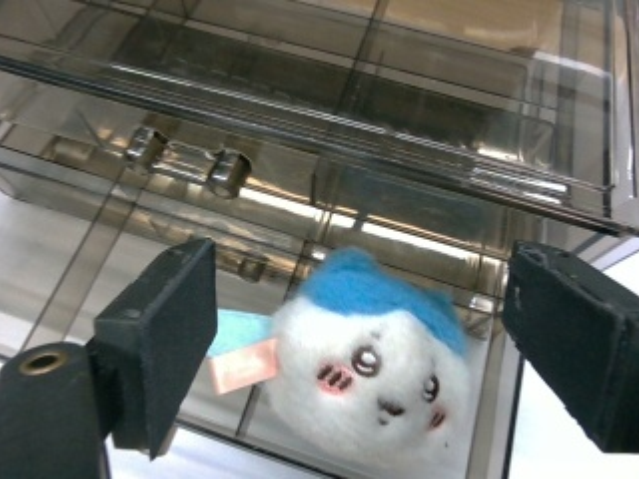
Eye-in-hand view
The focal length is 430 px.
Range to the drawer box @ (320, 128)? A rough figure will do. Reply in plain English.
The depth is 107 mm.
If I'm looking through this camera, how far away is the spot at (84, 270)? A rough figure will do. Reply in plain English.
The spot at (84, 270) sits about 197 mm away.
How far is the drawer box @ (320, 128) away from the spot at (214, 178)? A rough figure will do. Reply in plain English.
Looks like 33 mm.
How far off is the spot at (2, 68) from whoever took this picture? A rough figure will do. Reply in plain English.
The spot at (2, 68) sits about 115 mm away.
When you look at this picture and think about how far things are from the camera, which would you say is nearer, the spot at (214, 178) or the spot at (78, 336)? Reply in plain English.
Going with the spot at (214, 178).
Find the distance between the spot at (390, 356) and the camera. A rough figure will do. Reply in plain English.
Roughly 113 mm.
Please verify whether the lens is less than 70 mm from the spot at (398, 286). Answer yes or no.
No.
